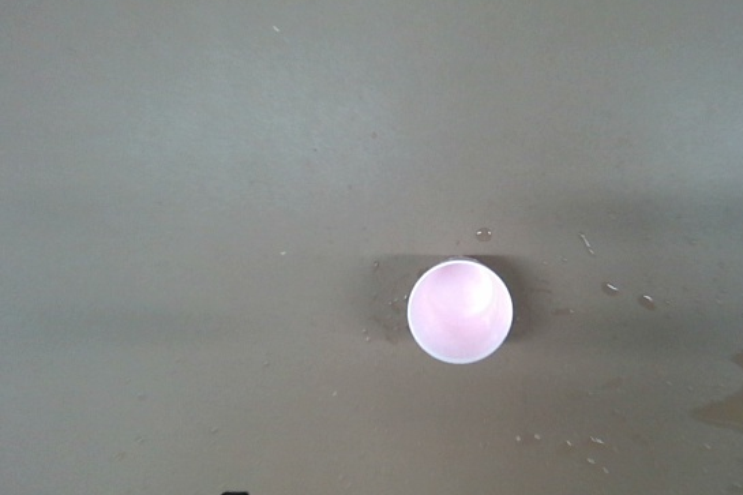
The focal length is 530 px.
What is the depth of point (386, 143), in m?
0.432
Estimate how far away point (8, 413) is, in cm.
52.1
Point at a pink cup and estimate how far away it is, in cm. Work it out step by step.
Location: (458, 312)
Opposite edges: (422, 349), (495, 275)
Size in the image = sqrt((495 - 422)^2 + (349 - 275)^2) = 104 px
Actual size ≈ 8.4 cm
Distance from the camera = focal length * actual size / size in the image = 530 * 8.4 / 104 = 42.8 cm
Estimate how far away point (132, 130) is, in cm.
43.7
